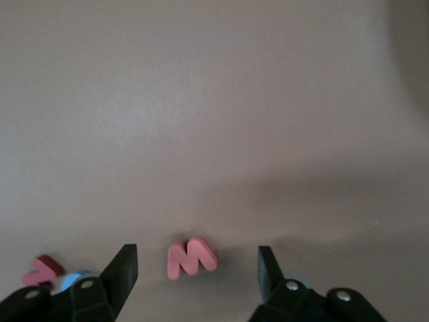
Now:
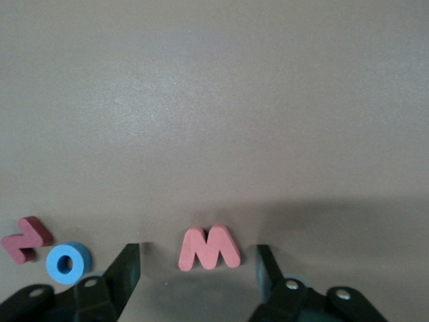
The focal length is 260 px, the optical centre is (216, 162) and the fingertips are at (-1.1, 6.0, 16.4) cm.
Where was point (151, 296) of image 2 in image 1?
[152, 303]
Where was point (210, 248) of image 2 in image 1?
[190, 258]
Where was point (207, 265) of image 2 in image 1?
[190, 272]
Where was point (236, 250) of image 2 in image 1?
[212, 256]
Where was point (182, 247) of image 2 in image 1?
[168, 260]
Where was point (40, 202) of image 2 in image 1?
[47, 240]
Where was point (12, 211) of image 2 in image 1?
[26, 253]
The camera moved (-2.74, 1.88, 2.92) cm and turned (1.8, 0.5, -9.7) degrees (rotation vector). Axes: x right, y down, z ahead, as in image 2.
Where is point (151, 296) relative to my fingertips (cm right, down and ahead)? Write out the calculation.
In image 1: (152, 303)
Lens distortion: small
With the camera's turn undone = (152, 303) rotated by (-1.8, -0.5, 9.7) degrees = (124, 301)
Parallax in x = 124 - 151 = -27 px
Pixels from centre = 124 - 216 = -92 px
Depth = (focal length · move right - pixels from centre · move ahead) / parallax = (260 · (-2.74) - (-92) · 2.92) / (-27) = (-712.4 - (-268.64)) / (-27) = -443.76 / (-27) = 16.4 cm
Right of the camera = (x - centre x) · depth / focal length = (151 - 216) · 16.4 / 260 = -4.1 cm
Down from the camera = (y - centre y) · depth / focal length = (296 - 162) · 16.4 / 260 = 8.5 cm
Offset = (right, down, depth) - fingertips = (-4.1, 8.5, 16.4) - (-1.1, 6.0, 16.4) = (-3.0, 2.5, 0.0) cm
Would the fingertips close on that exact spot? no
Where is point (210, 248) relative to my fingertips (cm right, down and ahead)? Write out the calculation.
In image 1: (190, 258)
Lens distortion: small
With the camera's turn undone = (190, 258) rotated by (-1.8, -0.5, 9.7) degrees = (171, 261)
Parallax in x = 171 - 210 = -39 px
Pixels from centre = 171 - 216 = -45 px
Depth = (focal length · move right - pixels from centre · move ahead) / parallax = (260 · (-2.74) - (-45) · 2.92) / (-39) = (-712.4 - (-131.4)) / (-39) = -581 / (-39) = 14.9 cm
Right of the camera = (x - centre x) · depth / focal length = (210 - 216) · 14.9 / 260 = -0.3 cm
Down from the camera = (y - centre y) · depth / focal length = (248 - 162) · 14.9 / 260 = 4.9 cm
Offset = (right, down, depth) - fingertips = (-0.3, 4.9, 14.9) - (-1.1, 6.0, 16.4) = (0.8, -1.1, -1.5) cm
Would the fingertips close on that exact spot? maybe
